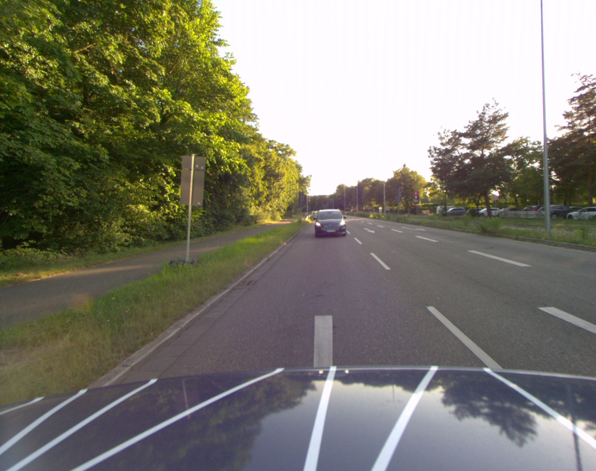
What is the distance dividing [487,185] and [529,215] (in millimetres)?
6157

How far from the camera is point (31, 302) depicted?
6.20 metres

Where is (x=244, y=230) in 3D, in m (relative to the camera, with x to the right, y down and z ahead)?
(-4.10, -0.47, 24.68)

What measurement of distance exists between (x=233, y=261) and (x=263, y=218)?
26333 millimetres

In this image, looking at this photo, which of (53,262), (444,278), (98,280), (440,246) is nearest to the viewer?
(444,278)

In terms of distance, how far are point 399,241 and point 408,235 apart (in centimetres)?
330

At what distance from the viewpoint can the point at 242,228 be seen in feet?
91.3

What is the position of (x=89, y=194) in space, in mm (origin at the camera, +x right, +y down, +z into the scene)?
(-6691, -1375, 10588)

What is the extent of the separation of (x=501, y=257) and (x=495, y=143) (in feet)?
129

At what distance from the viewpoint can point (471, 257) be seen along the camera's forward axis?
9.05 meters

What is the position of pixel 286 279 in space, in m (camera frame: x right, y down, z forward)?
(-0.24, 1.09, 7.72)

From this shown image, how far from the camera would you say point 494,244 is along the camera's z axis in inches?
456

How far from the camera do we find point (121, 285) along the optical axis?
7350mm

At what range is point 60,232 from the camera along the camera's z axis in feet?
36.0

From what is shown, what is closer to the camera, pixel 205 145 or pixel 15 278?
pixel 15 278

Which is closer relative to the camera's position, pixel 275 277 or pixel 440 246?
pixel 275 277

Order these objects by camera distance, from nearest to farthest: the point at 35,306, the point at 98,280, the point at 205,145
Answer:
the point at 35,306 < the point at 98,280 < the point at 205,145

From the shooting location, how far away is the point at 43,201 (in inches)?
376

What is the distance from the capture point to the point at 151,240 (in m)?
14.2

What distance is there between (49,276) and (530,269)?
12.0m

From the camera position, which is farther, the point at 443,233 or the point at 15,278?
the point at 443,233

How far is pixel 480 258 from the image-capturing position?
28.8 feet

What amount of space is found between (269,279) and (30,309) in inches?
171
